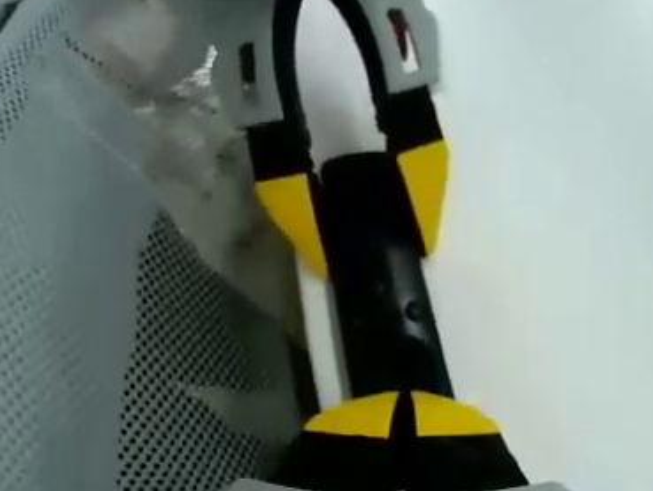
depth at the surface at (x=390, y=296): 0.143 m
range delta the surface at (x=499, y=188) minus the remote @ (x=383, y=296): 0.024 m
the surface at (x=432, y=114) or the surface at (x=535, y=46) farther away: The surface at (x=535, y=46)
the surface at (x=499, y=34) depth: 0.224 m
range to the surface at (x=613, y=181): 0.153 m
